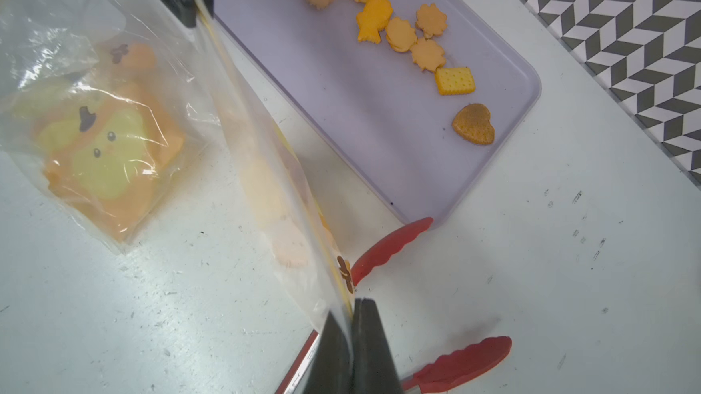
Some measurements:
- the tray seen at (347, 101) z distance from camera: 31 cm.
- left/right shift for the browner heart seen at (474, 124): Right 16 cm.
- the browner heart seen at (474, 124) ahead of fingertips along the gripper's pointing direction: 24 cm.
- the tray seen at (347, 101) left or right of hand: Right.
